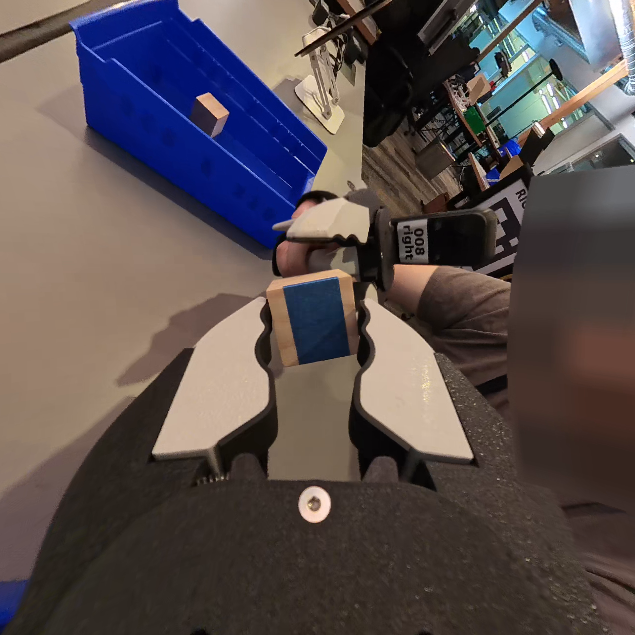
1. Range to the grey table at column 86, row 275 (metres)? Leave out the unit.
0.265
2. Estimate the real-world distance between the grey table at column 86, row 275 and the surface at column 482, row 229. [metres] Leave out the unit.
0.362
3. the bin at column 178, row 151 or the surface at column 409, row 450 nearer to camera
surface at column 409, row 450
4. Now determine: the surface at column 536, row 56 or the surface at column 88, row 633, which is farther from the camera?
surface at column 536, row 56
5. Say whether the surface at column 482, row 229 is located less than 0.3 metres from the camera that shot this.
yes
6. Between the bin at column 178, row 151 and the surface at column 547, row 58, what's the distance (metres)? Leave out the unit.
7.552
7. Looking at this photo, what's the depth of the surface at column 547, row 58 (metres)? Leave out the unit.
4.737
